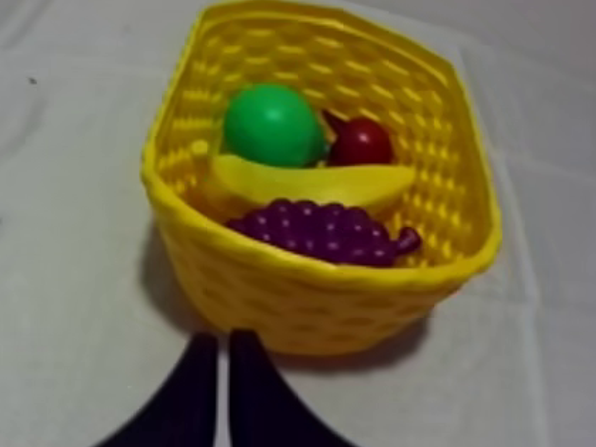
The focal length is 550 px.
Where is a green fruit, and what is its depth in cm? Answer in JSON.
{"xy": [271, 124], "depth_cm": 36.0}
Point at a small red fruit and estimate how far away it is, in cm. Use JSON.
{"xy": [363, 144], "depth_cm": 38.5}
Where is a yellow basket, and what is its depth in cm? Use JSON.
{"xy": [321, 307], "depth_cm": 24.8}
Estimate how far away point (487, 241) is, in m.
0.252
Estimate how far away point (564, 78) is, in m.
0.605
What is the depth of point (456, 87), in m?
0.345
